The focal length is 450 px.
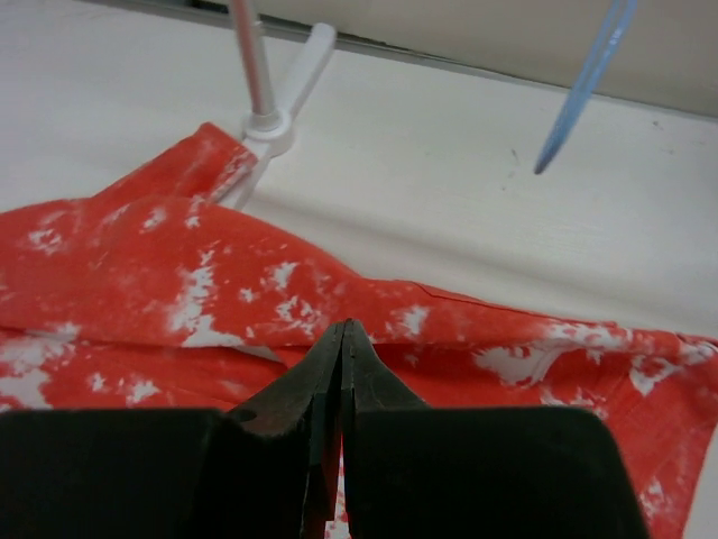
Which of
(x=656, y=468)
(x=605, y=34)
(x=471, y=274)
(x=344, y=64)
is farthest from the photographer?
(x=344, y=64)

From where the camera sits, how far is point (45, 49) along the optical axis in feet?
2.04

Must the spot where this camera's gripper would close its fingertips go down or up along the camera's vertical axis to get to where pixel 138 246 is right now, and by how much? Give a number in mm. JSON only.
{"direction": "up", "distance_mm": 43}

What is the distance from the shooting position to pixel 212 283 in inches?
15.07

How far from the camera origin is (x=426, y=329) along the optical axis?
1.108 feet

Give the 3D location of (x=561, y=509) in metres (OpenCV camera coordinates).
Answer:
(0.013, 0.016, 0.029)

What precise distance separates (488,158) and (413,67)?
0.581 ft

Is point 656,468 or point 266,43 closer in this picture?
point 656,468

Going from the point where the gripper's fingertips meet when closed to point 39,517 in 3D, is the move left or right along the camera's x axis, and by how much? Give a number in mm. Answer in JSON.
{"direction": "left", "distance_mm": 16}

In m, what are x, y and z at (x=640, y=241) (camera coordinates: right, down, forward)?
(0.278, -0.031, 0.439)

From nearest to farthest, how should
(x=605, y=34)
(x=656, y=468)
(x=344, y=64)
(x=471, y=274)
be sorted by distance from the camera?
(x=656, y=468) → (x=471, y=274) → (x=605, y=34) → (x=344, y=64)

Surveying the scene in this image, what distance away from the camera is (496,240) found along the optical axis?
44.5 cm

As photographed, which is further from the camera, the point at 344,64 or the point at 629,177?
the point at 344,64

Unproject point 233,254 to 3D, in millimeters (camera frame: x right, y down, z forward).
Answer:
(-114, -17, 398)

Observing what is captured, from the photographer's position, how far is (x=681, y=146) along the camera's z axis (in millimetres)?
498

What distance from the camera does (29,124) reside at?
549mm

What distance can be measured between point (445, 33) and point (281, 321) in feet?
1.46

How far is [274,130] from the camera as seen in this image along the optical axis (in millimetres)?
486

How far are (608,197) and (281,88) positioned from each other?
397 mm

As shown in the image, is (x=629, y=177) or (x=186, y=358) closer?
(x=186, y=358)

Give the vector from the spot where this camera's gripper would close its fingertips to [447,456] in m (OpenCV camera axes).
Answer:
(0.011, -0.006, -0.118)

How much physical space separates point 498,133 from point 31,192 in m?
0.54

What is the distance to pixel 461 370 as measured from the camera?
1.166ft

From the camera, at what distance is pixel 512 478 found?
0.100ft

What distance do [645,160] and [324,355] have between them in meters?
0.52

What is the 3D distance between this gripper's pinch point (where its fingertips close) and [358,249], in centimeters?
29.8

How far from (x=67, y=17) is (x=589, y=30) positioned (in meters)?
0.73
